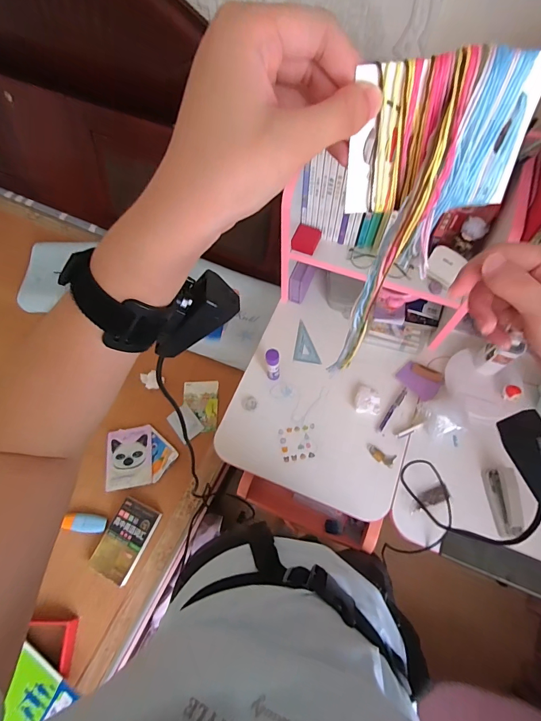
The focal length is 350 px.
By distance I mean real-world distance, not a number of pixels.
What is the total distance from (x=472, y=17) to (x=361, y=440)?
0.79 metres

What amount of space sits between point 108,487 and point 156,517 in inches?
6.04

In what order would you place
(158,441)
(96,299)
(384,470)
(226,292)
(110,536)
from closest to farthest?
1. (96,299)
2. (226,292)
3. (384,470)
4. (110,536)
5. (158,441)

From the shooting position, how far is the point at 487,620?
1125 mm

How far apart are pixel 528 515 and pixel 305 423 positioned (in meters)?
0.47

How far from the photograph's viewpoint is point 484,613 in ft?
3.70

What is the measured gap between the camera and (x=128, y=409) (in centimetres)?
101.3

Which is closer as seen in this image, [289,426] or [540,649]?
[289,426]

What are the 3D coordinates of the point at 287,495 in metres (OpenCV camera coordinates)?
(0.041, 0.328, 0.853)

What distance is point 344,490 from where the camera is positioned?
2.454ft

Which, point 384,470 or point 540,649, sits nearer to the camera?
point 384,470

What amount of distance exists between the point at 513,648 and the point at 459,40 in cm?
159.9

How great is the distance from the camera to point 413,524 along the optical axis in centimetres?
71.1

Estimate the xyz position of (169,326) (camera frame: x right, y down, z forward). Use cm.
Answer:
(-6.8, -2.3, 24.0)

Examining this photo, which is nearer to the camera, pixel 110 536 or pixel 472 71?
pixel 472 71

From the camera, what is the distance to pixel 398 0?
61.7 cm

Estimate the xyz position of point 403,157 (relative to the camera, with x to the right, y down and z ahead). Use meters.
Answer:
(0.067, -0.102, 0.178)

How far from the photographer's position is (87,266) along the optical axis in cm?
18.9

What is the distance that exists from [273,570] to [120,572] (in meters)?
0.62

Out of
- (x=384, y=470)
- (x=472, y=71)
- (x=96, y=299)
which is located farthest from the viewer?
(x=384, y=470)

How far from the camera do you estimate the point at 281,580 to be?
1.222ft

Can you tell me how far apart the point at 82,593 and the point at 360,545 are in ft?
2.15

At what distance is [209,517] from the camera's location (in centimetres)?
110.9
